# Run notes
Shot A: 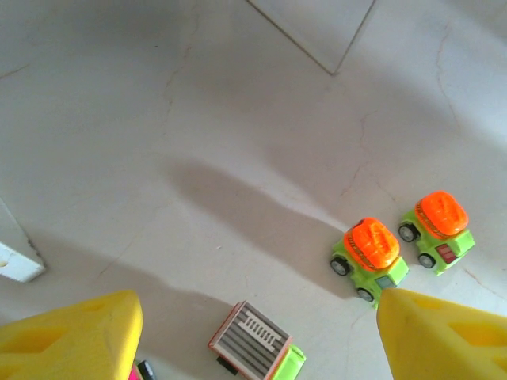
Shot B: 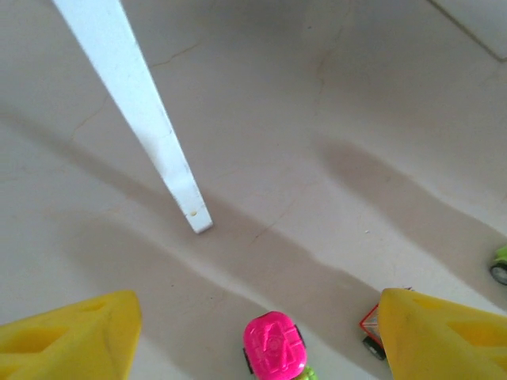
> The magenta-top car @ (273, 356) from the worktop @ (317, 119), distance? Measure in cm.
16.1 centimeters
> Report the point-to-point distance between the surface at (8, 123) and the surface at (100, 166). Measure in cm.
8.2 centimeters
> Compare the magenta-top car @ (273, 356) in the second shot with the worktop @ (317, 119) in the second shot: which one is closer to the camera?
the magenta-top car
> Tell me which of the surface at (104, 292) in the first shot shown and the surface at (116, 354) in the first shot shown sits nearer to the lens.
the surface at (116, 354) in the first shot shown
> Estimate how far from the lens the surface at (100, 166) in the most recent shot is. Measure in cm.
21.2 centimeters
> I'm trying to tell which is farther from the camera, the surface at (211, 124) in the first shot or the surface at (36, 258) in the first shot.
the surface at (211, 124) in the first shot
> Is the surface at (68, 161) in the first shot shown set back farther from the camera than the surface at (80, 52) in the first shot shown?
no
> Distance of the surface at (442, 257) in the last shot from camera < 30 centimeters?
yes
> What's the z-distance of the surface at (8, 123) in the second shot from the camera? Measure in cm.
22.5 centimeters
